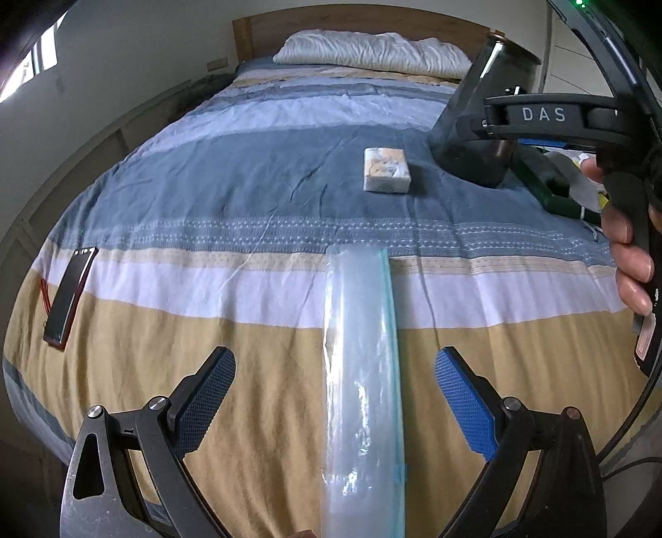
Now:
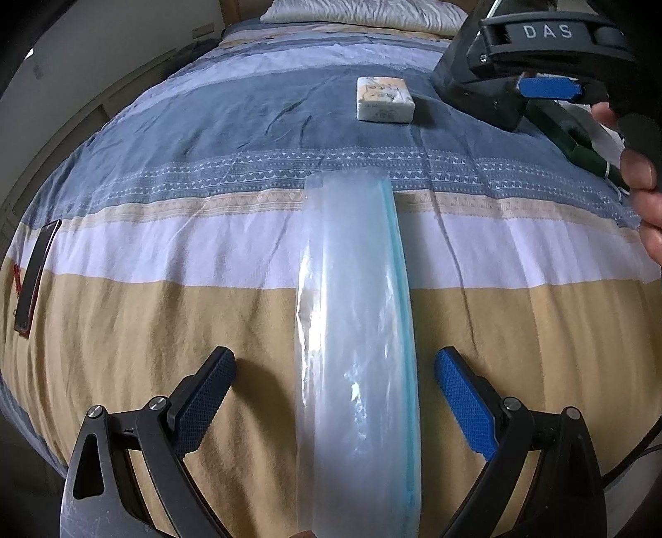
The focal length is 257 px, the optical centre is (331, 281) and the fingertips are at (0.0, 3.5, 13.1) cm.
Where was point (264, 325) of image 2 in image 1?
[299, 352]
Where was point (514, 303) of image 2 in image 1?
[475, 338]
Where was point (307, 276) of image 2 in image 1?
[330, 320]
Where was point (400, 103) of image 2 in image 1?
[399, 178]
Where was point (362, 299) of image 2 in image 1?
[365, 336]
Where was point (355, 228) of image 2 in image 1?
[362, 286]
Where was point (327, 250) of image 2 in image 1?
[343, 302]
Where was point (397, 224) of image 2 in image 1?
[391, 284]
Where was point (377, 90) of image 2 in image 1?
[381, 164]
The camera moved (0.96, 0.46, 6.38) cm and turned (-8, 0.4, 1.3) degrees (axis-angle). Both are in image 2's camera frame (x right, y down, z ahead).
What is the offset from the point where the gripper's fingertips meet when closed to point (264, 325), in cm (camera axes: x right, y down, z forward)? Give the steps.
Same point in image 1: (299, 352)
Lens distortion: small
Corrected for the turn = (299, 352) rotated by (8, -0.4, -1.3) degrees = (299, 315)
Shift in x = 299 - 264 = 35 px
Pixels from centre = 299 - 331 = -32 px
Depth = (focal length * move right - pixels from centre * move ahead) / shift = (257 * 0.96 - (-32) * 6.38) / 35 = (246.72 - (-204.16)) / 35 = 450.88 / 35 = 12.9 cm
Right of the camera = (x - centre x) * depth / focal length = (264 - 331) * 12.9 / 257 = -3.4 cm
Down from the camera = (y - centre y) * depth / focal length = (325 - 281) * 12.9 / 257 = 2.2 cm
Offset = (right, down, depth) - fingertips = (-3.4, 2.2, 12.9) - (0.0, 3.5, 13.1) = (-3.4, -1.3, -0.2) cm
Is that point where the fingertips would close? maybe
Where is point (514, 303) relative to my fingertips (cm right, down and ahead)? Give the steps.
Same point in image 1: (475, 338)
Lens distortion: too large to triangulate
Estimated depth ~ 11.4 cm
Right of the camera ~ 10.0 cm
Down from the camera ~ 1.2 cm
Offset = (right, down, depth) - fingertips = (10.0, 1.2, 11.4) - (0.0, 3.5, 13.1) = (10.0, -2.3, -1.7) cm
Is that point where the fingertips would close? no
